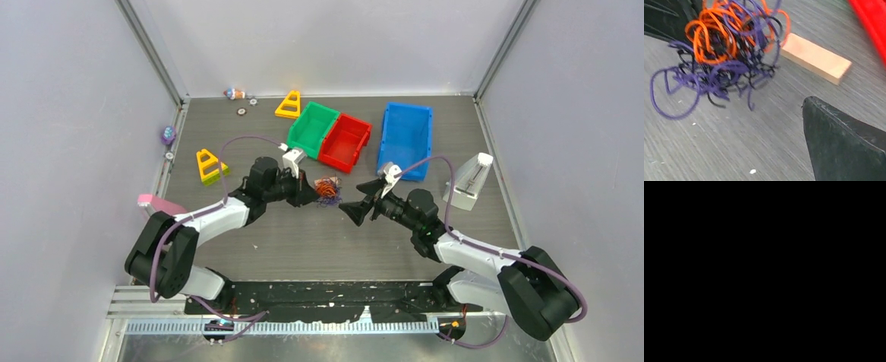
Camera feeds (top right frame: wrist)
[request] Is the small tan wooden block near [815, 58]'s width under 2 inches? Return a boolean.
[reply] True
[request] Estimate the actual length of the small tan wooden block near [815, 58]. Answer in inches.
[reply] The actual length of the small tan wooden block near [815, 58] is close to 2.7 inches.
[request] From the camera, how far is the small tan wooden block near [815, 58] in inches?
[reply] The camera sees the small tan wooden block near [815, 58] at a depth of 12.0 inches.
